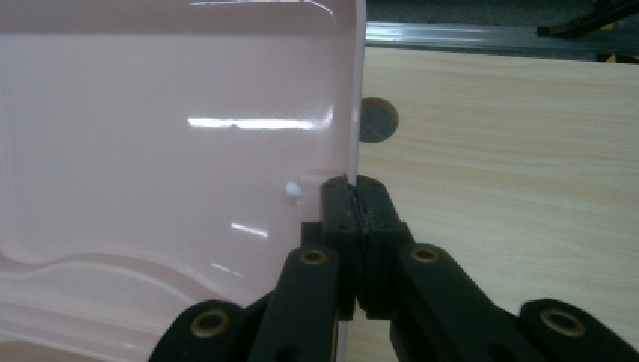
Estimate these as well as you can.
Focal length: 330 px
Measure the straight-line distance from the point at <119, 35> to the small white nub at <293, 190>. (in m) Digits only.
0.131
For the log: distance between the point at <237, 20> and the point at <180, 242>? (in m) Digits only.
0.118
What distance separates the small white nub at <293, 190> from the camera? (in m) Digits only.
0.162
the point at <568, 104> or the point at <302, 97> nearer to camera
point at <302, 97>
